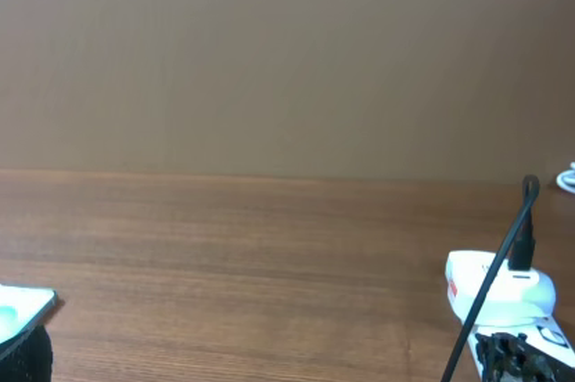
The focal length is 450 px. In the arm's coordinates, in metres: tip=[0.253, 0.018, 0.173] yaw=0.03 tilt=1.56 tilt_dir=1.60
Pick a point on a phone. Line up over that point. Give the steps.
Phone: pixel (10, 307)
Where the gripper would land: below the image
Gap right in the image ≈ -0.224 m
Gap up in the image ≈ 0.229 m
Image right, in the arm's axes = (cos(yaw), sin(yaw)) = (cos(0.03), sin(0.03)) = (1.000, 0.030)
Image up, in the arm's axes = (-sin(yaw), cos(yaw)) = (-0.030, 1.000)
Move = gap right × image right + gap up × image up = -0.224 × (1.000, 0.030) + 0.229 × (-0.030, 1.000) = (-0.231, 0.222) m
Target = tip + move = (0.253, 0.018) + (-0.231, 0.222) = (0.022, 0.240) m
Distance to move = √((-0.231)² + 0.222²) = 0.320 m
Lined up to begin with (within 0.02 m)? 0.320 ≥ 0.02, so no
